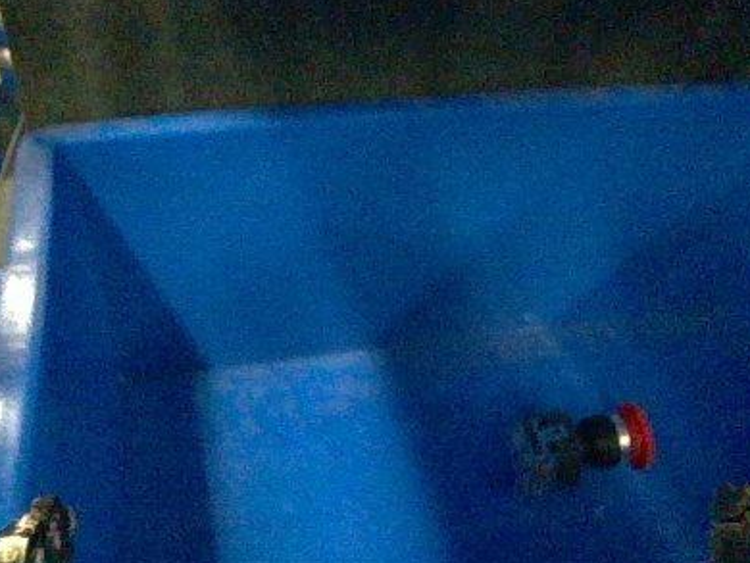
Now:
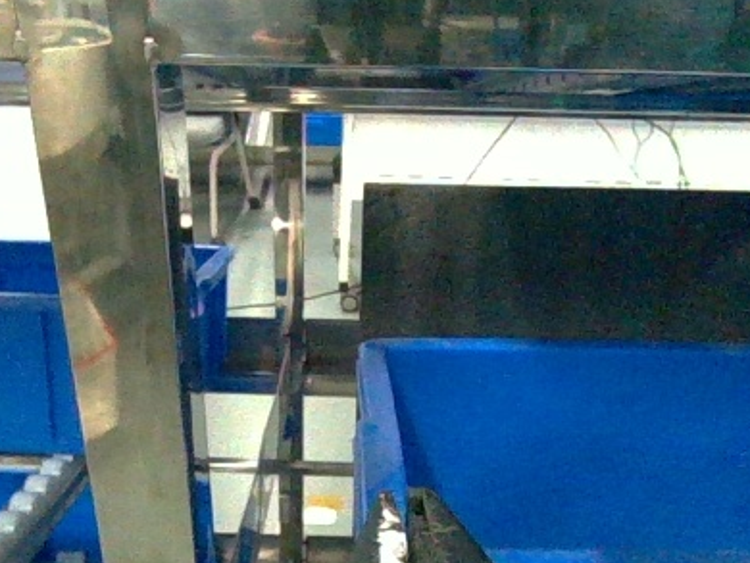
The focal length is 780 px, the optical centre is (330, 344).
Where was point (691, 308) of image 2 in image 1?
[463, 49]
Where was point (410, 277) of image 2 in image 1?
[77, 30]
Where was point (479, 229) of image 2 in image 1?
out of view
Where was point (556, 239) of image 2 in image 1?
out of view
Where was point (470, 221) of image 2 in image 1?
out of view
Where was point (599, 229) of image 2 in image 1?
out of view
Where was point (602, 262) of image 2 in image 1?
out of view
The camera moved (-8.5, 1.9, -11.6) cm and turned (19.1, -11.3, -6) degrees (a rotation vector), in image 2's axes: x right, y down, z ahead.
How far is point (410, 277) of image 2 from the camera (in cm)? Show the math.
Same point in image 1: (77, 30)
Lens distortion: small
Corrected for the turn = (77, 30) rotated by (-19.1, 11.3, 6) degrees = (269, 298)
Shift in x = 269 - 410 = -141 px
Pixels from centre = 269 - 330 = -61 px
Depth = (focal length * move right - pixels from centre * move ahead) / shift = (780 * (-8.5) - (-61) * (-11.6)) / (-141) = (-6630 - 707.6) / (-141) = -7337.6 / (-141) = 52.0 cm
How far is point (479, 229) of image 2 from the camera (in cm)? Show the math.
Same point in image 1: out of view, so can't triangulate
Depth ~ 50.8 cm
